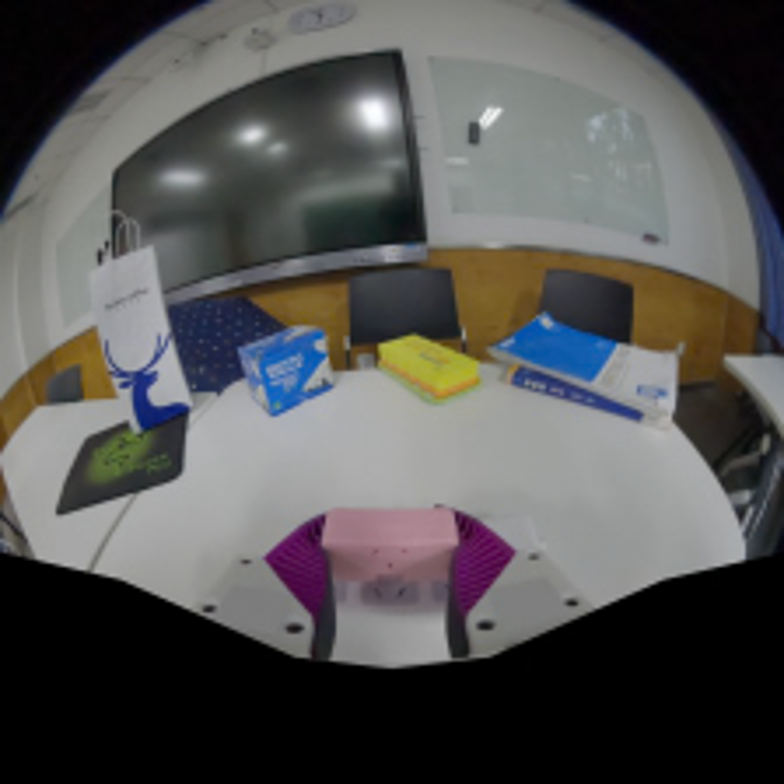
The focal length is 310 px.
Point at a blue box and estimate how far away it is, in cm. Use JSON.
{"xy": [288, 369], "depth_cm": 39.9}
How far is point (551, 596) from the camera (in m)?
0.068
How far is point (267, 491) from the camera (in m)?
0.280
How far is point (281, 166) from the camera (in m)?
1.013
